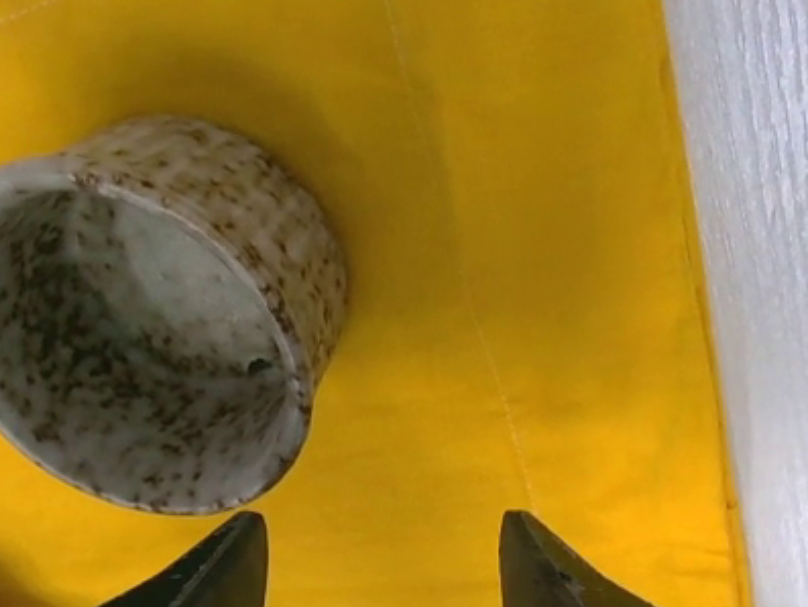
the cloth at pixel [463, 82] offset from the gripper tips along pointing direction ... 5 cm
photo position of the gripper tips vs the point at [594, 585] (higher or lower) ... higher
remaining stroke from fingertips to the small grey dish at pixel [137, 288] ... 5 cm
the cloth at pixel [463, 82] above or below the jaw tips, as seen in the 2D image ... above
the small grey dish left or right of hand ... left
